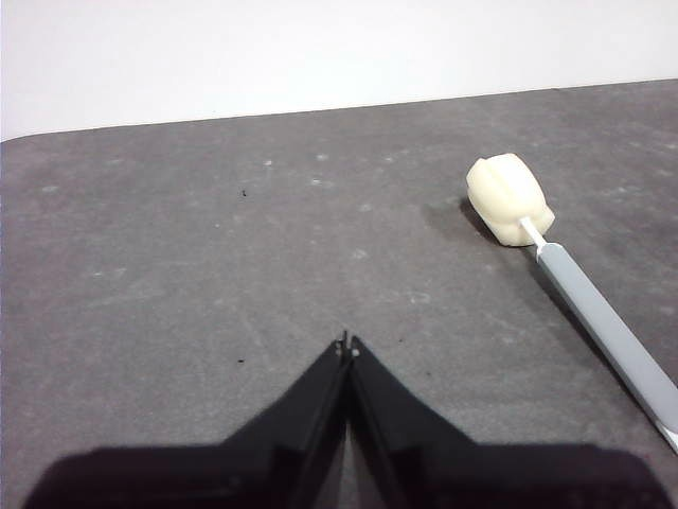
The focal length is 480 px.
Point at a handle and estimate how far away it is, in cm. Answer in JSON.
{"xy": [648, 382], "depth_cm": 25.4}
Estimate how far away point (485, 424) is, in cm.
24.9
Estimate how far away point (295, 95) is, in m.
0.705
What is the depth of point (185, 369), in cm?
28.8
